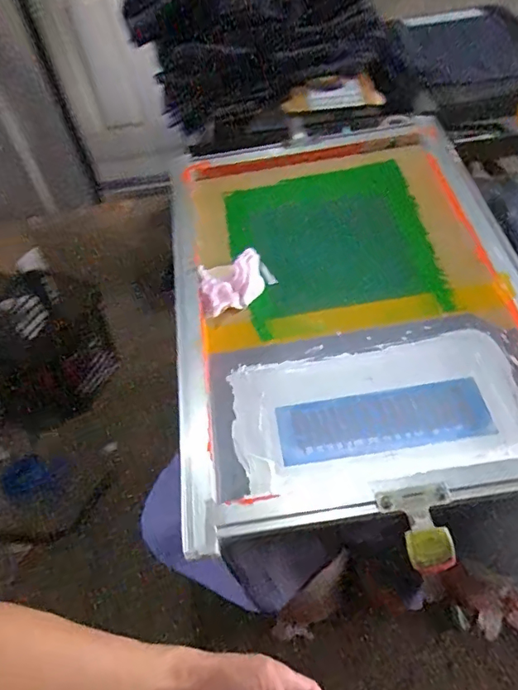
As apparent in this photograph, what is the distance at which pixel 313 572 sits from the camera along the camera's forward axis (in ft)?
2.50

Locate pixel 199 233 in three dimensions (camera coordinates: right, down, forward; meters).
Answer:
(-0.108, -0.204, 0.884)

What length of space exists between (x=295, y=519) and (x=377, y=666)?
3.111ft

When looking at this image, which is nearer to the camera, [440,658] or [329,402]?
[329,402]

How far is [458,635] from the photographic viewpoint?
4.086 ft

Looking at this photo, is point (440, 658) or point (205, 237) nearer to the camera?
point (205, 237)

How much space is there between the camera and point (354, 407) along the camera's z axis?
2.181 feet

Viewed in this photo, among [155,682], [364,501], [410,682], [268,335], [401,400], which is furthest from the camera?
[410,682]

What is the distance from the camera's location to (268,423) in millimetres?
665

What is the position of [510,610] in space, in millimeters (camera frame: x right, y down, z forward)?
(650, 684, 1247)

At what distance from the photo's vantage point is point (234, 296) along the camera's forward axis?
2.543 ft

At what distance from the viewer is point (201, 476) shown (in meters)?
0.60

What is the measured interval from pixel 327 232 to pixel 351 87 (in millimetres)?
645

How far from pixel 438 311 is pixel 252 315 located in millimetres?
288

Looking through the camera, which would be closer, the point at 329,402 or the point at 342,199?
the point at 329,402

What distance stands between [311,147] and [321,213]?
0.628ft

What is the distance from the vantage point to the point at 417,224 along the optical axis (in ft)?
2.76

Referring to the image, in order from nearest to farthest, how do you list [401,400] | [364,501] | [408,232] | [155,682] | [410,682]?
[155,682] → [364,501] → [401,400] → [408,232] → [410,682]

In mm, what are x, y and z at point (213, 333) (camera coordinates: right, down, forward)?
(-71, -18, 745)

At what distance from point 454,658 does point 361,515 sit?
3.191 ft

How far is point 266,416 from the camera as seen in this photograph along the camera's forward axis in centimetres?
67.0

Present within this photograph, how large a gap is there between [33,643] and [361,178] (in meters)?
0.82

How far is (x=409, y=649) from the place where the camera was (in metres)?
1.24
